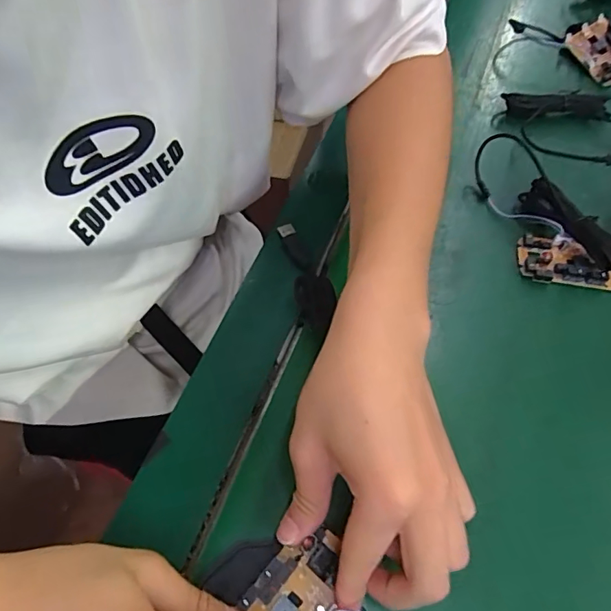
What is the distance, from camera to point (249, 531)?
278mm

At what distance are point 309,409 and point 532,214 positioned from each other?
0.949 feet

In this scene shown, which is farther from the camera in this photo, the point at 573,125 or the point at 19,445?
the point at 19,445

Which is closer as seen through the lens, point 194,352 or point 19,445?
point 194,352

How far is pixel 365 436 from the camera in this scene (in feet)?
0.727

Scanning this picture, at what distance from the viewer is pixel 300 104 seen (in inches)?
13.88

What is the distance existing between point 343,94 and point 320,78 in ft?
0.070

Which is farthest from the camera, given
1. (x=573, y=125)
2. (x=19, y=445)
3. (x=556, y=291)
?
(x=19, y=445)

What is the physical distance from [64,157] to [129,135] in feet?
0.113

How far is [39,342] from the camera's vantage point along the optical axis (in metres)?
0.328

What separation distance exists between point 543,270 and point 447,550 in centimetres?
24.7

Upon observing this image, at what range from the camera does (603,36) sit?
0.572 meters

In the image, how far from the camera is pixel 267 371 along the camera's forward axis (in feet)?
1.111

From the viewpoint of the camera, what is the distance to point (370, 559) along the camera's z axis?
0.734 ft

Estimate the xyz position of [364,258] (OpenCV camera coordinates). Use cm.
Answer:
(3.3, -2.6, 27.0)

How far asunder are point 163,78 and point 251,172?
0.184 meters

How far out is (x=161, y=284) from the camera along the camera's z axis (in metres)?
0.419

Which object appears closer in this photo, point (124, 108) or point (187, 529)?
point (124, 108)

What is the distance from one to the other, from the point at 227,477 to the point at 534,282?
0.279m

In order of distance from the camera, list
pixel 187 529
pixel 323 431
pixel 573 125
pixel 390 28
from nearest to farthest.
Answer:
pixel 323 431, pixel 187 529, pixel 390 28, pixel 573 125

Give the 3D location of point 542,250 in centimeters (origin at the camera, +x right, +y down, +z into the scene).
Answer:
(19.2, -4.3, 39.7)

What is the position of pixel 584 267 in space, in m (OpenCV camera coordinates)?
(0.218, -0.029, 0.385)

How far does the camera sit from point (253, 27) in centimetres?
30.2
